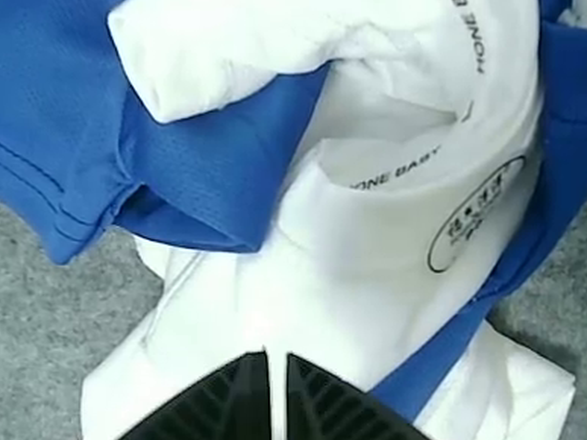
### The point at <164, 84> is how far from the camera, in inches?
Around 5.8 in

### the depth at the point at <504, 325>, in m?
Around 0.223 m

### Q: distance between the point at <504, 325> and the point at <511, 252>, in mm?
Around 64 mm

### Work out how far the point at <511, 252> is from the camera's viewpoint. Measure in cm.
Around 16.7 cm

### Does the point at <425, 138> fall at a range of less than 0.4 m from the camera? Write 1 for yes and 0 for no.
1

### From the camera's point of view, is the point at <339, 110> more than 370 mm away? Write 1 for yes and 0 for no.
0

